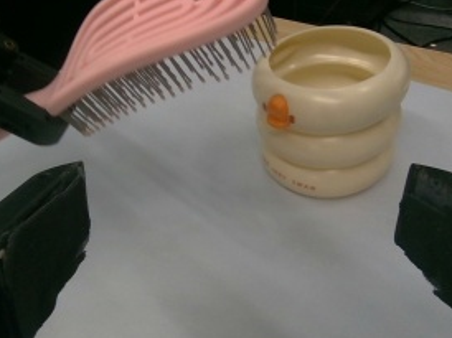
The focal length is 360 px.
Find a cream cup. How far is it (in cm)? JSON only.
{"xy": [329, 111], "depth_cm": 21.5}
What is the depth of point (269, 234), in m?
0.265
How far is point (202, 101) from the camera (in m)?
0.403
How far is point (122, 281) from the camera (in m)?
0.262
